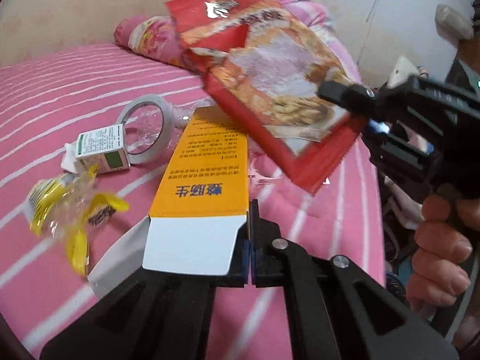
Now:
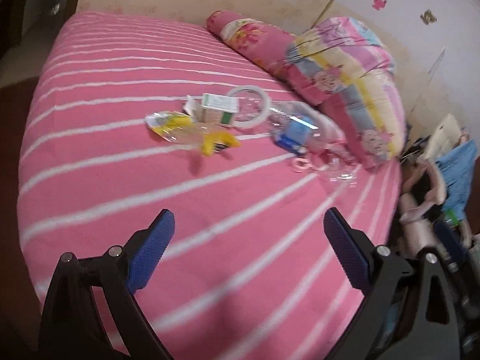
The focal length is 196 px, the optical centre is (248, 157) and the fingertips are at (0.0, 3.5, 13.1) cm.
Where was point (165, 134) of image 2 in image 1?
[44, 220]
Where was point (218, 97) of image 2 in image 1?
[96, 134]
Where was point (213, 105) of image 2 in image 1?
[89, 150]
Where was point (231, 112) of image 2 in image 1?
[114, 149]
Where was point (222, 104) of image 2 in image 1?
[102, 142]
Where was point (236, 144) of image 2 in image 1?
[121, 206]
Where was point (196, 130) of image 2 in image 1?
[72, 202]
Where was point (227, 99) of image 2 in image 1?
[109, 132]
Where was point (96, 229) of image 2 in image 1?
out of view
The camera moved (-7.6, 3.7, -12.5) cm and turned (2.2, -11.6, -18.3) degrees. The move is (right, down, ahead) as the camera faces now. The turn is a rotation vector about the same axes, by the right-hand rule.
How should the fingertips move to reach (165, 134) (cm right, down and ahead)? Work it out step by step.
Same point in image 1: (44, 220)
Lens distortion: too large to triangulate
Depth by eye ~ 27.0 cm
Right of the camera ~ -12.3 cm
Down from the camera ~ -3.4 cm
From the fingertips = (right, down, depth) - fingertips = (-12.3, -3.4, 27.0) - (0.0, 3.5, 13.1) = (-12.3, -6.9, 13.9) cm
Between the fingers? no
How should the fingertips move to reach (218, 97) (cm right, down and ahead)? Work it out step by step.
Same point in image 1: (96, 134)
Lens distortion: too large to triangulate
Depth by eye ~ 34.4 cm
Right of the camera ~ -5.6 cm
Down from the camera ~ -10.8 cm
From the fingertips = (right, down, depth) - fingertips = (-5.6, -10.8, 34.4) - (0.0, 3.5, 13.1) = (-5.6, -14.3, 21.3) cm
Between the fingers? no
